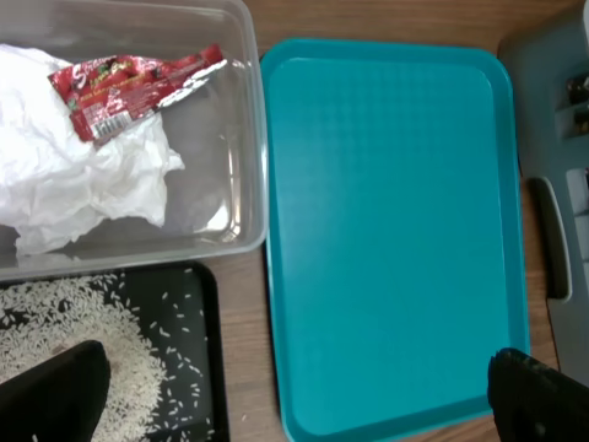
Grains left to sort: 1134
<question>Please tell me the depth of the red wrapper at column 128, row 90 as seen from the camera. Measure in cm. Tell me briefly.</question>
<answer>Estimated at 32.7 centimeters.</answer>
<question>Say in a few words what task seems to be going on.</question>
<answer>Possibly sorting or clearing up trash</answer>
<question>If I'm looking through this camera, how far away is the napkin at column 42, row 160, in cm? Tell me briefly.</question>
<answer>Somewhere near 31.9 centimeters.</answer>
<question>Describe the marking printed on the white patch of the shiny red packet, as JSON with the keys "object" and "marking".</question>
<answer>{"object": "red packet", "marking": "barcode"}</answer>
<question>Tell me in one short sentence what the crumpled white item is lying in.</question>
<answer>The crumpled white item is lying in a clear plastic container.</answer>
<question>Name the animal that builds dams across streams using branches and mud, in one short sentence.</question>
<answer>The beaver builds dams using branches and mud.</answer>
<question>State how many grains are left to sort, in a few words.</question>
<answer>1134 grains</answer>
